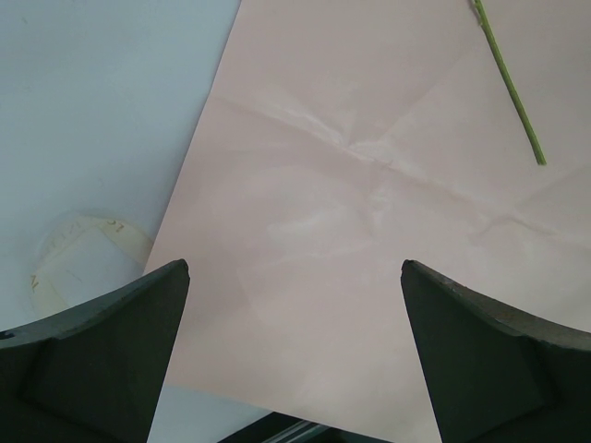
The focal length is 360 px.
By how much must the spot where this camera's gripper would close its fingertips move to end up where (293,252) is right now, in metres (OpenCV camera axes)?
(-0.003, 0.007, 0.195)

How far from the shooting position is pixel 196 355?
339mm

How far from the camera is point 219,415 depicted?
0.354 meters

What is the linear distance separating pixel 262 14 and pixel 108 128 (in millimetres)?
166

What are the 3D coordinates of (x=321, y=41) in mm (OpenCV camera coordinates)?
(22, -169, 327)

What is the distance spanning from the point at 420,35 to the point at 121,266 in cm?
35.1

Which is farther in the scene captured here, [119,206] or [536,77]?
[536,77]

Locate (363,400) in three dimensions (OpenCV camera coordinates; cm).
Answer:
(6.8, 18.0, 37.5)

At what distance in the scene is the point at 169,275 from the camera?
0.422ft

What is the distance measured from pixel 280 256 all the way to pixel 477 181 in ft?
0.715

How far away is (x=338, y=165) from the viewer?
13.51 inches

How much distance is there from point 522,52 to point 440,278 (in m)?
0.362

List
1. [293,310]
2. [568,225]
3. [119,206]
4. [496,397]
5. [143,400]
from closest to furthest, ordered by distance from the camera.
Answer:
[496,397] < [143,400] < [119,206] < [293,310] < [568,225]

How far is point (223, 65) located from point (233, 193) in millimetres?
111

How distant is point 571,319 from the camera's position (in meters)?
0.411

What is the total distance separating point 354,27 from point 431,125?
0.119 metres

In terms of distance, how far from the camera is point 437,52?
348 millimetres

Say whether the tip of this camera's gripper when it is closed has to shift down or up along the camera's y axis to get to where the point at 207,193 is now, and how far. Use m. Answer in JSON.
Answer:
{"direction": "up", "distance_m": 0.048}

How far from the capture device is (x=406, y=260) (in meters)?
0.146

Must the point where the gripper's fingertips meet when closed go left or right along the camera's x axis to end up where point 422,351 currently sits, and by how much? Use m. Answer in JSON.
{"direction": "right", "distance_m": 0.045}

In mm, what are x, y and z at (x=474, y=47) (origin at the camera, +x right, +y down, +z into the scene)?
(174, -178, 355)

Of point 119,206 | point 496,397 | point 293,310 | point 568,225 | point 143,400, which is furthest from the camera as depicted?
point 568,225

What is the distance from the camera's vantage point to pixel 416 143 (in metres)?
0.355

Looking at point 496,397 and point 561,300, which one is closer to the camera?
point 496,397

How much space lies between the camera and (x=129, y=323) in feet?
0.324

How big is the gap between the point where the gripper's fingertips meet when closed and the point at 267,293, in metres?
0.202

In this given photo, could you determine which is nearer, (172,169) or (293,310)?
(172,169)
